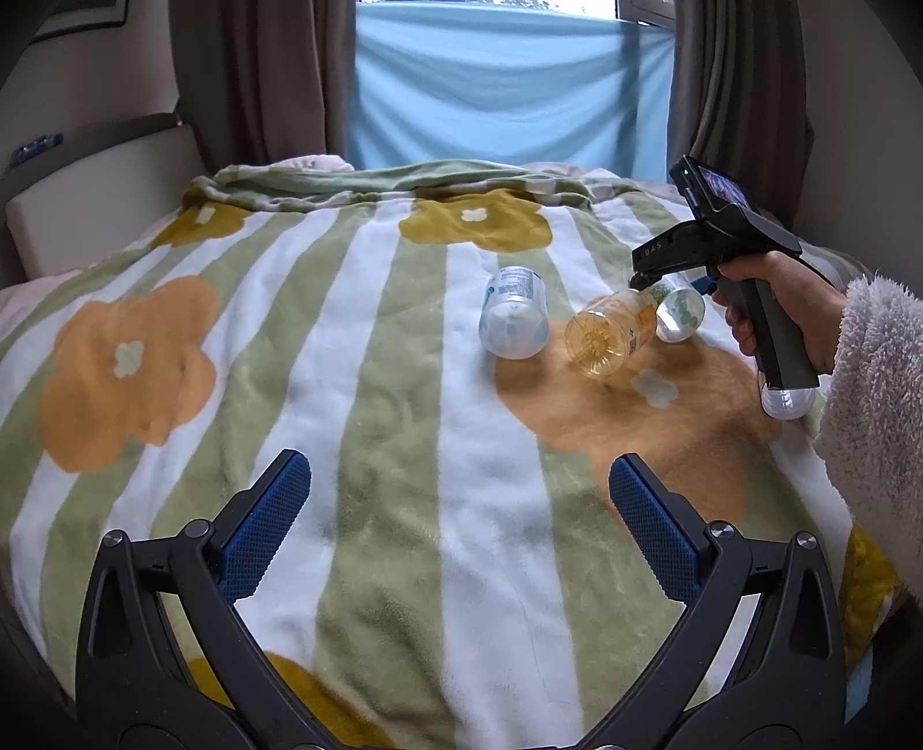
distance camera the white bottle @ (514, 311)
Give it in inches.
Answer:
11.4 in
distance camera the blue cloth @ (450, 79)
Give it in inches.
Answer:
33.7 in
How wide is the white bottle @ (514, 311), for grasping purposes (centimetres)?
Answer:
5.7 cm
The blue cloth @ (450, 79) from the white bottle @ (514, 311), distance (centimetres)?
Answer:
98.9 cm
